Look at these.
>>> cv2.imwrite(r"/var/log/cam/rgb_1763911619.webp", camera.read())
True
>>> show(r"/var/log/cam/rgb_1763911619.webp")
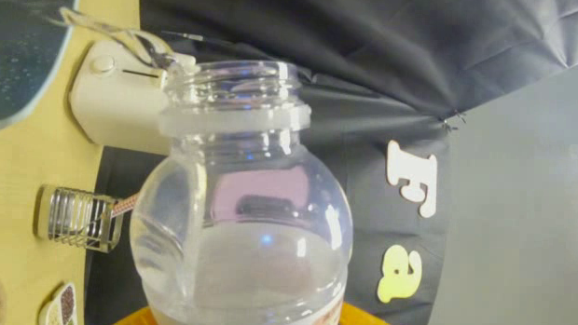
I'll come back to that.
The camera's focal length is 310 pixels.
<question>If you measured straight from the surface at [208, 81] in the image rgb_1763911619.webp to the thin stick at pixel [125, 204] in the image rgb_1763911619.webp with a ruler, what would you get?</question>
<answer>27.4 centimeters</answer>
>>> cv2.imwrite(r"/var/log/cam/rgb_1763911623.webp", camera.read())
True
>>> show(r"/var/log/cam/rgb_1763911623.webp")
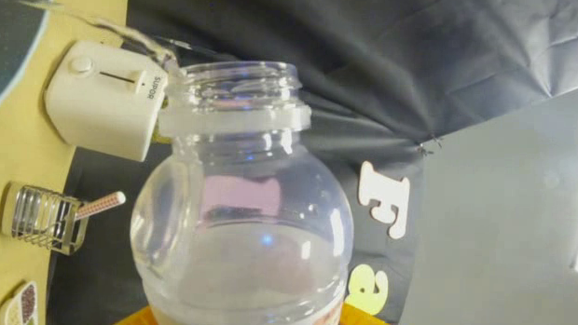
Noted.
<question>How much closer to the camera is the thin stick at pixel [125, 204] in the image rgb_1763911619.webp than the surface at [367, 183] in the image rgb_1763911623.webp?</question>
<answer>91.0 centimeters</answer>
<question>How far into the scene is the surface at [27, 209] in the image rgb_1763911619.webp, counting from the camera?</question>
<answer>23.5 centimeters</answer>
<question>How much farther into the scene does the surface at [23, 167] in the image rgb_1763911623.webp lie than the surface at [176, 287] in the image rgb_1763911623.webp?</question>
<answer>20.5 centimeters</answer>
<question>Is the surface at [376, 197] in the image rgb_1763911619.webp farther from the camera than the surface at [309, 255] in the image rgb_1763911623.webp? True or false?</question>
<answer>true</answer>
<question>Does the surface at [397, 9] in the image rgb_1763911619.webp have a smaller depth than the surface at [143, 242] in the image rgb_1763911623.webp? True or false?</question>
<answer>false</answer>
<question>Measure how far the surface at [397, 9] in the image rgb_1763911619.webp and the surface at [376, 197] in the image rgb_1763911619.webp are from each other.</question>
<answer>73.2 centimeters</answer>
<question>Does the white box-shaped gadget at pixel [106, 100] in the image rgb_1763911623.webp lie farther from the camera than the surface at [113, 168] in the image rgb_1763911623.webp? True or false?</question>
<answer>false</answer>
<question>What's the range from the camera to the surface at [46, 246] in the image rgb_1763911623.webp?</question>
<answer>26.6 centimeters</answer>
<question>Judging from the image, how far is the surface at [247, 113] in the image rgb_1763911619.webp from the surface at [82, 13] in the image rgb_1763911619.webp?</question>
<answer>37.7 centimeters</answer>
